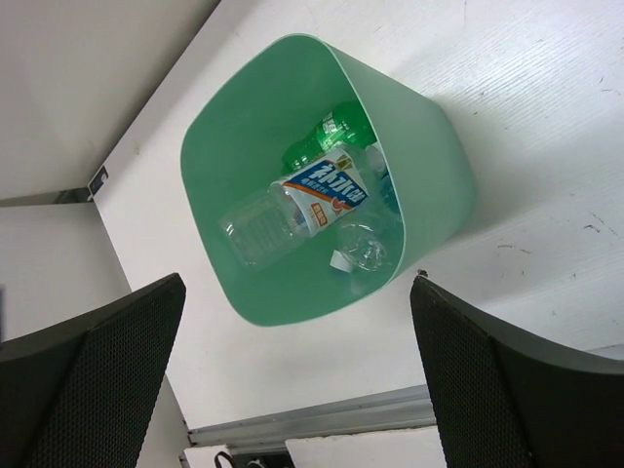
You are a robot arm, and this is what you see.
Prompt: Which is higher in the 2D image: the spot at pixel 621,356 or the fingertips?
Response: the fingertips

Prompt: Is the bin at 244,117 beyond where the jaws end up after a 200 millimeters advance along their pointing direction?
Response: yes

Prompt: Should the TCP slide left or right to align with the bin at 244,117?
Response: left

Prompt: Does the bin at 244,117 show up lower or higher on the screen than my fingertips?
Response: higher

